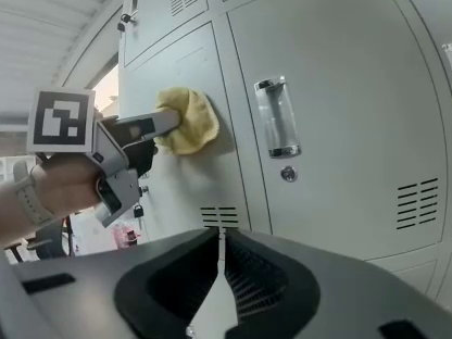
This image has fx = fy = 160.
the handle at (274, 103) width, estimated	4 cm
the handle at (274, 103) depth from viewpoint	21 cm
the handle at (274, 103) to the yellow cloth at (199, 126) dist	11 cm
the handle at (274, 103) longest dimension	11 cm
